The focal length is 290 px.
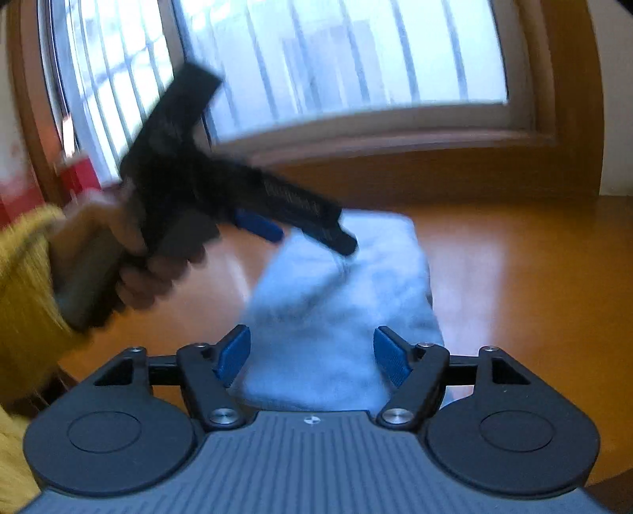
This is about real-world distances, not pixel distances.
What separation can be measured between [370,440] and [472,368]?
5.0 cm

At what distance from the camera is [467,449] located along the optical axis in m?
0.04

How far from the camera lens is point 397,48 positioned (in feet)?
1.23

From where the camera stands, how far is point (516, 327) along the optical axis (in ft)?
0.54

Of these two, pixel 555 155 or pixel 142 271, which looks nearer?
pixel 142 271

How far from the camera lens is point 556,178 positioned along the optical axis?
302 mm

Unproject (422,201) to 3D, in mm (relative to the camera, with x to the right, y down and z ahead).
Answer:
(134, -91, 369)

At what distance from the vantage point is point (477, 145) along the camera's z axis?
1.034ft

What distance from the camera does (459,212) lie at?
12.93 inches

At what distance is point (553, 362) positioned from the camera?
5.17 inches

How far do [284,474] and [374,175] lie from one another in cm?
36.6

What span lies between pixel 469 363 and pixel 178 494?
0.288 feet

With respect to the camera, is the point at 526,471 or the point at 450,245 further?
the point at 450,245

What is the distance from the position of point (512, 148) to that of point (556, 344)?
283mm

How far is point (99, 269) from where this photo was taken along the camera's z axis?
0.14 meters

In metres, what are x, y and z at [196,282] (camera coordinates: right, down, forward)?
(-0.154, 0.015, 0.339)

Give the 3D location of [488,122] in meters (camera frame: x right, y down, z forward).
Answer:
(0.266, -0.236, 0.372)

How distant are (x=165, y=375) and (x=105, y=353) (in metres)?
0.26

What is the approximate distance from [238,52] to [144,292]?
51.3 centimetres

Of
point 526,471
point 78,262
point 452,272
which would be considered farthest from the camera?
point 452,272

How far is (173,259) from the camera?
0.559ft

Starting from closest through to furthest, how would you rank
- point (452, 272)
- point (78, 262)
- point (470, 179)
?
point (78, 262) < point (452, 272) < point (470, 179)

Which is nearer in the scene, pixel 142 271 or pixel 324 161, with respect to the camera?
pixel 142 271
